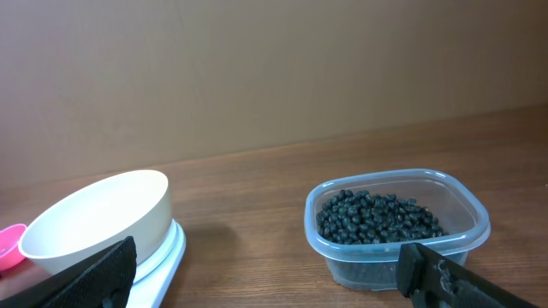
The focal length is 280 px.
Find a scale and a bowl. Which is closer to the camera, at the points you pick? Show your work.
Scale: pixel (157, 269), depth ≈ 32.4 cm
Bowl: pixel (118, 209), depth ≈ 40.4 cm
Compare the depths: 32.4 < 40.4
Closer: scale
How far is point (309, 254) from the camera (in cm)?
33.2
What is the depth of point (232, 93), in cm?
60.0
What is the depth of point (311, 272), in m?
0.308
